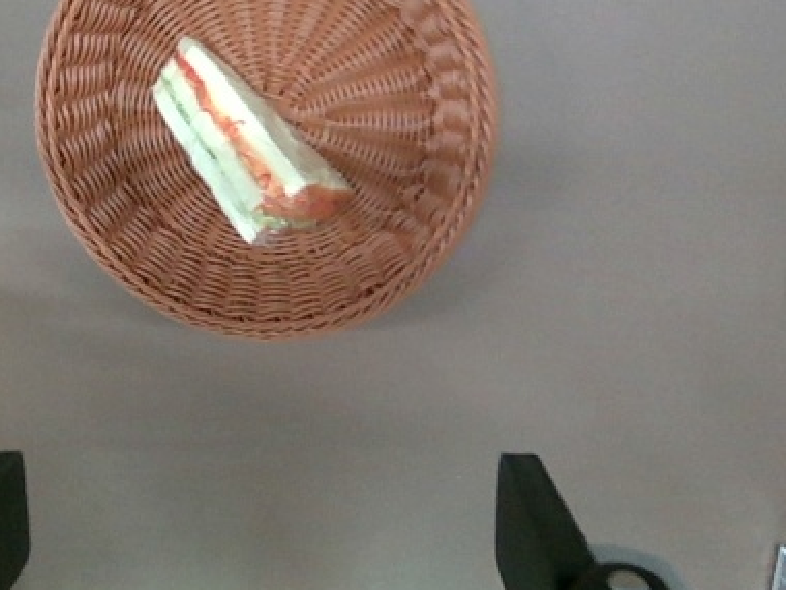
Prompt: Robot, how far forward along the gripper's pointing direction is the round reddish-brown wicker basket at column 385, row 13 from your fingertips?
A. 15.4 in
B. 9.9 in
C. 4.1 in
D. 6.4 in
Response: A

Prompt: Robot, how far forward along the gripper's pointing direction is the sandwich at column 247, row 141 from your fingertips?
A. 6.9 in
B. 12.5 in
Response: B

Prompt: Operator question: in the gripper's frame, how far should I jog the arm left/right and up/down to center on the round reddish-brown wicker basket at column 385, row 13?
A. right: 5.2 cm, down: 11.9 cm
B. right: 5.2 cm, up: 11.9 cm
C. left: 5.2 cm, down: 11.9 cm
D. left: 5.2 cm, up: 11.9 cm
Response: B

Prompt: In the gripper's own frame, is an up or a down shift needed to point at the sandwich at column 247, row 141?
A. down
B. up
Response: B

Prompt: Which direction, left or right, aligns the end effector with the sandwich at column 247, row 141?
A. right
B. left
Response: B

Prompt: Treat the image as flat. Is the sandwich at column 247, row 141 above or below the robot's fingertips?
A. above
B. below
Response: A

